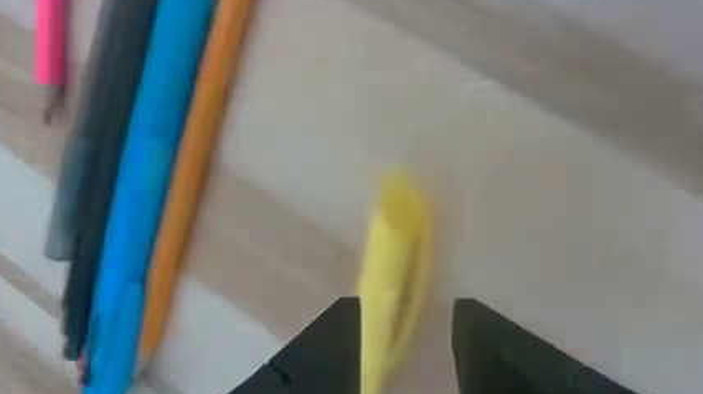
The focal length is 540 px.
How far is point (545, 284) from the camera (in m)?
0.132
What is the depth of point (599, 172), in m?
0.123
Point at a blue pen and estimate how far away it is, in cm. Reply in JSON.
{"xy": [146, 188], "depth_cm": 14.8}
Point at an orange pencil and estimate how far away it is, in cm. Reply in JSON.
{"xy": [210, 114], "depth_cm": 14.5}
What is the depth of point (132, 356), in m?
0.164
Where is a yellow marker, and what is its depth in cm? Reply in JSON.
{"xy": [390, 282], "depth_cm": 13.7}
